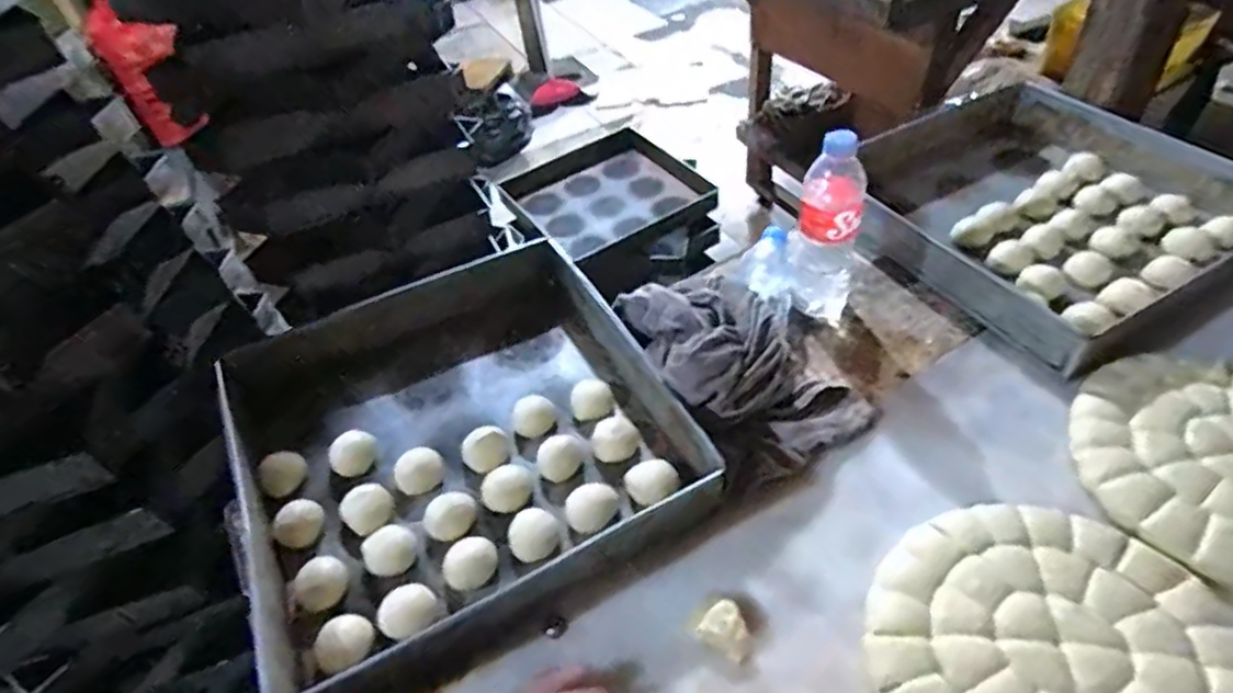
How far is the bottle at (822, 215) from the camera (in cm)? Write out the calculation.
Edges: (842, 128), (810, 316)
True size ~ 21.6 cm
Size in the image = sqrt((842 - 810)**2 + (316 - 128)**2) = 191 px
Focal length ~ 700 px
Depth = focal length * true size / size in the image = 700 * 21.6 / 191 = 79.2 cm
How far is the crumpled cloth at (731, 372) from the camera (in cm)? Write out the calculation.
Edges: (651, 283), (803, 464)
True size ~ 25.0 cm
Size in the image = sqrt((803 - 651)**2 + (464 - 283)**2) = 236 px
Depth = focal length * true size / size in the image = 700 * 25.0 / 236 = 74.2 cm
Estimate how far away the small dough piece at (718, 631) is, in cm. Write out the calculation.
Edges: (700, 618), (748, 651)
True size ~ 4.9 cm
Size in the image = sqrt((748 - 700)**2 + (651 - 618)**2) = 58 px
Depth = focal length * true size / size in the image = 700 * 4.9 / 58 = 59.1 cm
